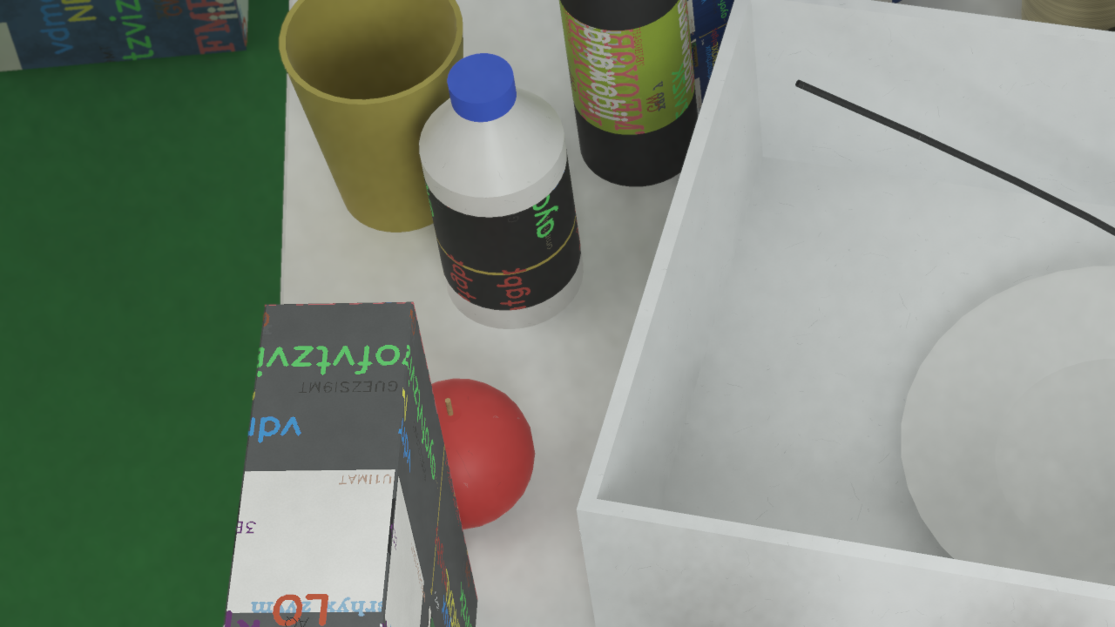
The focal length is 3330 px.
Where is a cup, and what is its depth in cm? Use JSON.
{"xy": [370, 68], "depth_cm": 163.4}
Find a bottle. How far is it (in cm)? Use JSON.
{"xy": [501, 198], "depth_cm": 151.6}
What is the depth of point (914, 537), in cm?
149.8
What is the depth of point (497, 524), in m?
1.53
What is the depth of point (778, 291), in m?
1.59
